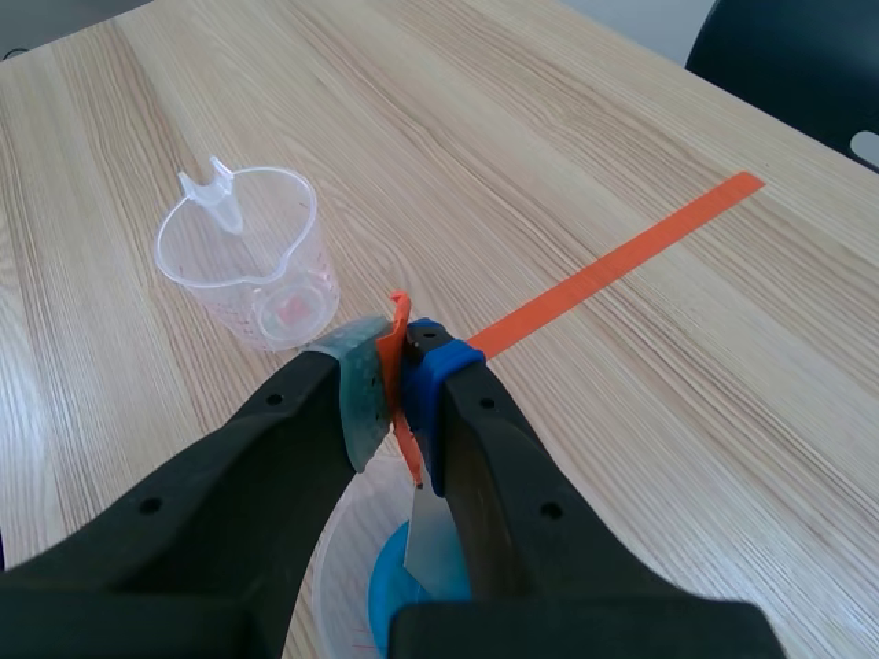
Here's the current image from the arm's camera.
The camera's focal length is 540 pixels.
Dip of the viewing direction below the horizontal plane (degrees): 57
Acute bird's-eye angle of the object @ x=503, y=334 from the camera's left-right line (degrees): 32
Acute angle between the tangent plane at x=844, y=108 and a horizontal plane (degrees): 73
